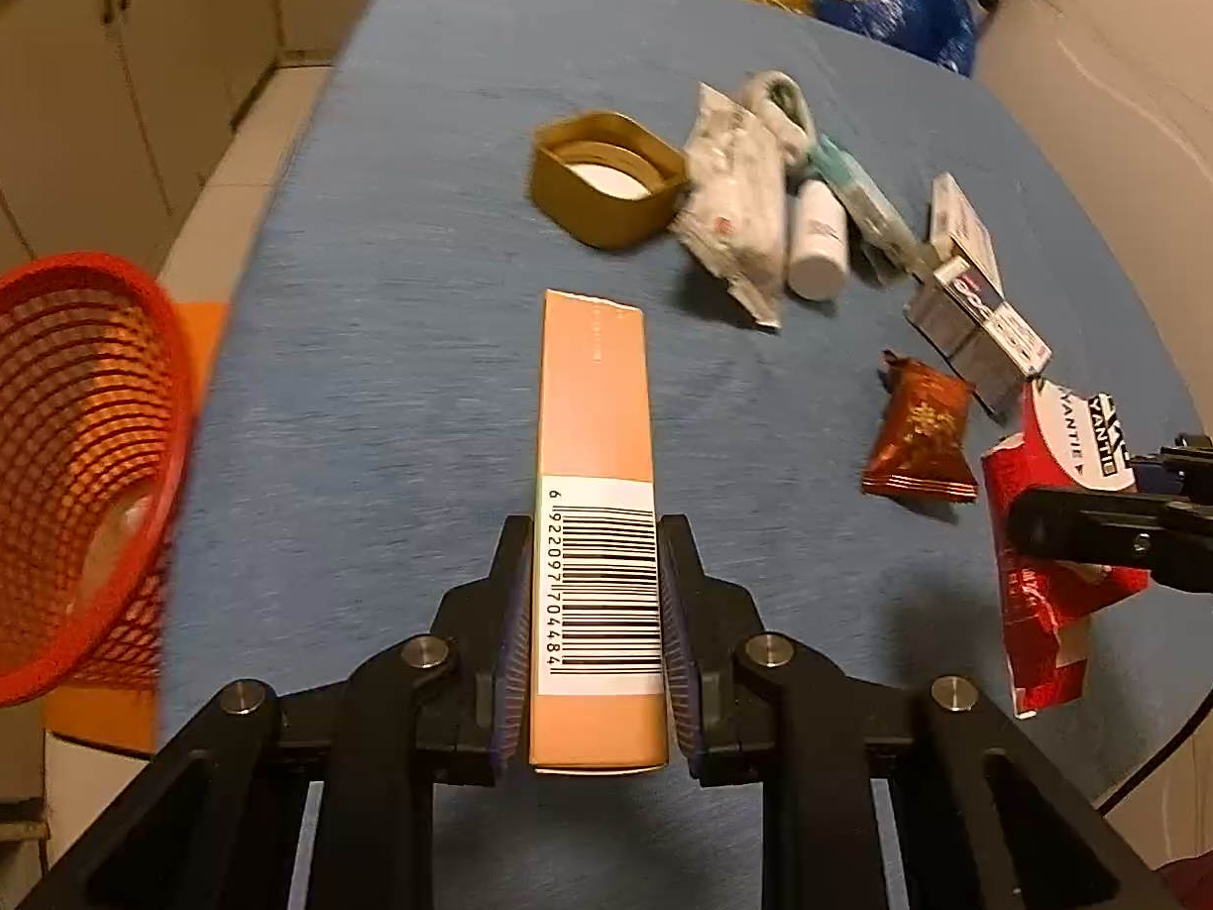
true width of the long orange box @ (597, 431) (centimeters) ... 2
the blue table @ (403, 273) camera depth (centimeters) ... 25
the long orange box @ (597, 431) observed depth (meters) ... 0.12
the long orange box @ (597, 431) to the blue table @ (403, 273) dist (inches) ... 6
